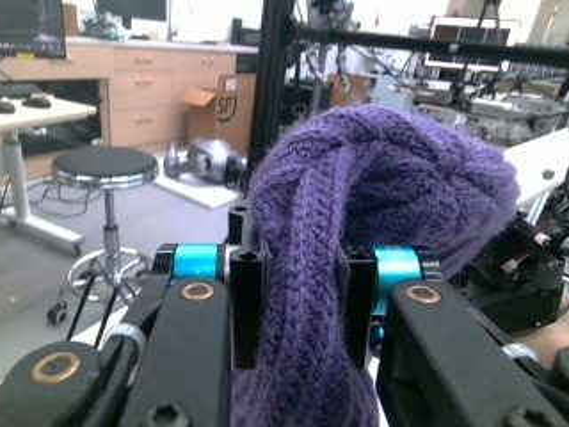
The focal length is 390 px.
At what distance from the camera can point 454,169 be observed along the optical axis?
0.321ft

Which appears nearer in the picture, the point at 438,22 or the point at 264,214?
the point at 264,214

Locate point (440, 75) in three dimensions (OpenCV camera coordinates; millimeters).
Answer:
(1143, -1023, 2964)

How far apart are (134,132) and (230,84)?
0.829 m

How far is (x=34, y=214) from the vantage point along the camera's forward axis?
76.70 inches

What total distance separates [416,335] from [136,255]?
63.96 inches

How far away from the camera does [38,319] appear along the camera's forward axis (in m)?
1.288

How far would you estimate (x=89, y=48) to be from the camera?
2.345 meters

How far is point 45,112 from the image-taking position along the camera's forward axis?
1334 mm

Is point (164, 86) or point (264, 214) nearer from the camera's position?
point (264, 214)

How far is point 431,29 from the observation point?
276.9 centimetres

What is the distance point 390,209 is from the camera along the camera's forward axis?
0.323 feet

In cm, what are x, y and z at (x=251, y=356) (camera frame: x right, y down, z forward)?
(-0.8, 3.2, 8.7)

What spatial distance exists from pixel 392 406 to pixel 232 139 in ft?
10.450

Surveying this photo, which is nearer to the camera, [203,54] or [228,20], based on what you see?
[203,54]

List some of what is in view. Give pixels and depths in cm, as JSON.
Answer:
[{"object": "knit", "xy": [299, 312], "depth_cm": 7.9}]

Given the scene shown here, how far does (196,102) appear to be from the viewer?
297.7 cm

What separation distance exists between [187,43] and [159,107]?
57.9 centimetres
